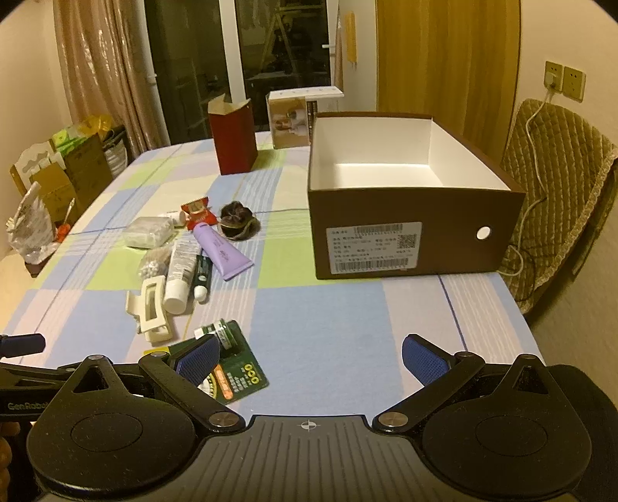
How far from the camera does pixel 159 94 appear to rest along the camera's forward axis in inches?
60.16

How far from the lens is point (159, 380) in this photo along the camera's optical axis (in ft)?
0.22

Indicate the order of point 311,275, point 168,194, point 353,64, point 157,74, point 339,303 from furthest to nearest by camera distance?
point 157,74 > point 353,64 > point 168,194 > point 311,275 > point 339,303

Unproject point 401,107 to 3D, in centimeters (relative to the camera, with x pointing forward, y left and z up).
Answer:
(74.3, -28.1, 48.1)

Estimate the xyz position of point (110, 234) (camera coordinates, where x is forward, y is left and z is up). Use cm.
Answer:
(46.6, 38.8, 6.3)

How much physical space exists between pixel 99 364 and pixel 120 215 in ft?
1.90

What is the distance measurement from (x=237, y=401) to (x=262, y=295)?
130mm

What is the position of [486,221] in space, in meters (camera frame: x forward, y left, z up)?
(0.274, -0.197, 0.050)

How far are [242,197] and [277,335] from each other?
309mm

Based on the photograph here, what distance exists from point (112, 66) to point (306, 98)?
1.50m

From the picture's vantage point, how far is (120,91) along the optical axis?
1.22m

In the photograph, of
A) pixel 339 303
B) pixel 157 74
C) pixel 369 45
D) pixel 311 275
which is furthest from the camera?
pixel 157 74

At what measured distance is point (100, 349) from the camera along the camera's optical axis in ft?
0.91

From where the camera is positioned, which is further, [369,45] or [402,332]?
[369,45]

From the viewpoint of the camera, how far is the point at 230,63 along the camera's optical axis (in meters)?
1.40

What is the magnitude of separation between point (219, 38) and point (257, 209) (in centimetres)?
171.4

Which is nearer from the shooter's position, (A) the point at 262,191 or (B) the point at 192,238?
(B) the point at 192,238

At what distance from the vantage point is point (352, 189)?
26.1 cm

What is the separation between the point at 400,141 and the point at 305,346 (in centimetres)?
46.7

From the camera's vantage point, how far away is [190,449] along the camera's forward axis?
4.4 cm

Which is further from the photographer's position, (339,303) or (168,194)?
(168,194)

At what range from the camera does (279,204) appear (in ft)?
1.58

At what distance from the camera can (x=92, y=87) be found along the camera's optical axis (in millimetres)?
1217
